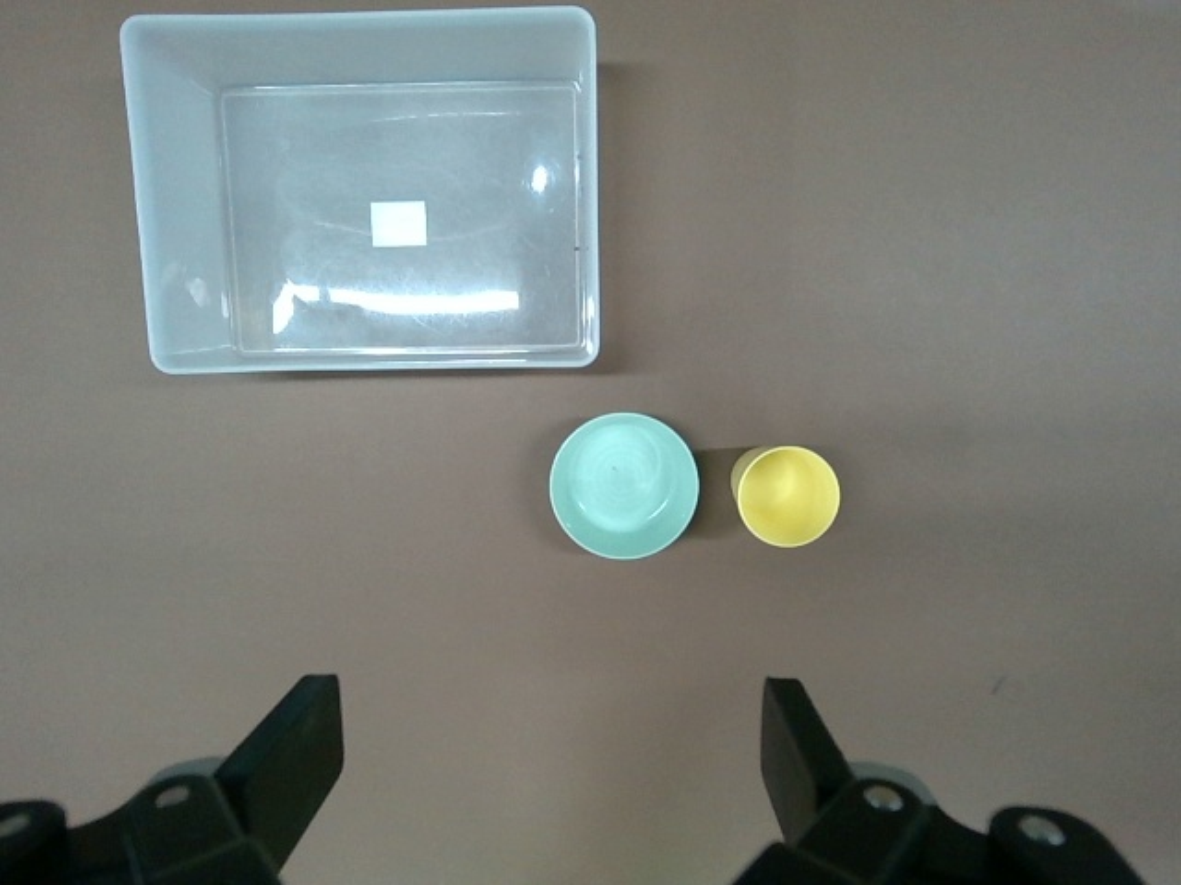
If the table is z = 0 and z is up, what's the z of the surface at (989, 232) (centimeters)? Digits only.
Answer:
0
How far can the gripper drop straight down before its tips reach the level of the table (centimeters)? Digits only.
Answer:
45
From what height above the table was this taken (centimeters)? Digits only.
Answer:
61
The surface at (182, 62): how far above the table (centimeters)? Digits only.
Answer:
5
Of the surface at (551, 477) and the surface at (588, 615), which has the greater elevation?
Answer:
surface at (551, 477)
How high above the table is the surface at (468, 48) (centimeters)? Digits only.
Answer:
5
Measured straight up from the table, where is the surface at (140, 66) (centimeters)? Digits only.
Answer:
8
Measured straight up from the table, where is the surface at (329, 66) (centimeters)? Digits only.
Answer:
3
